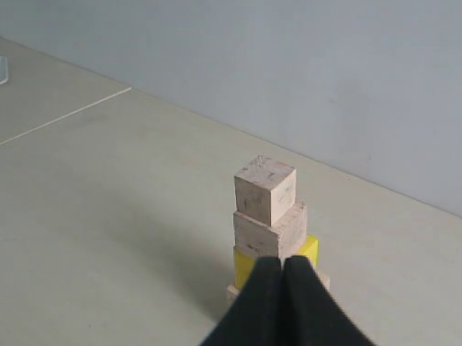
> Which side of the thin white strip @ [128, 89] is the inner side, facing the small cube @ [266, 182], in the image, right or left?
right
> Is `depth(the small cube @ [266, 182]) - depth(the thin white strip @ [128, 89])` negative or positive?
negative
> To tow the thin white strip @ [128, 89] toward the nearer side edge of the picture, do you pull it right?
no
